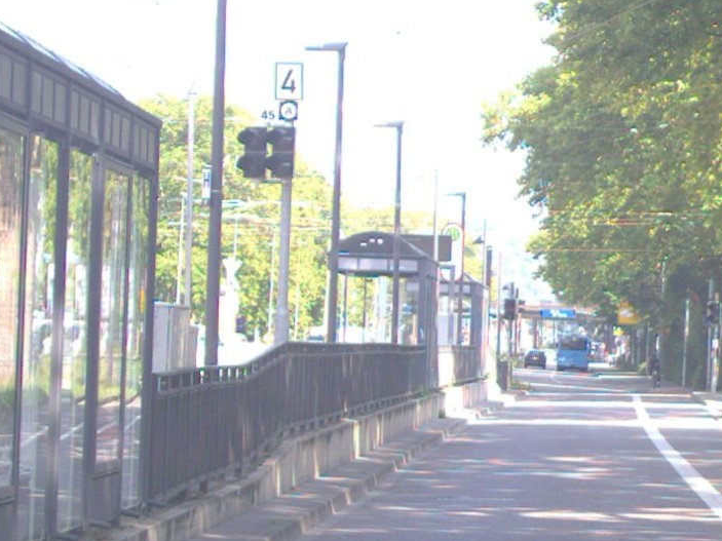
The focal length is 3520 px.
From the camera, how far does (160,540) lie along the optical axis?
21241 mm

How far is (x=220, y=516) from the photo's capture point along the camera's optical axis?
24.3m

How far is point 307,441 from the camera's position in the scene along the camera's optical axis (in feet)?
108

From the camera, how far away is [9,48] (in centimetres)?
1627

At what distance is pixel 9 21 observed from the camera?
15.9 meters

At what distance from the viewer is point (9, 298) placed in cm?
1630

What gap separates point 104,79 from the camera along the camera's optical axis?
19081mm

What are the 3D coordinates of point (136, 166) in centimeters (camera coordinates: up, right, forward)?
(59, -130, 2051)

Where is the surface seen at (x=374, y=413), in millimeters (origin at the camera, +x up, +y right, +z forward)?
(-1721, 164, 42598)

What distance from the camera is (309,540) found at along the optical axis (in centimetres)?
2589

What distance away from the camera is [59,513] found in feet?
59.8
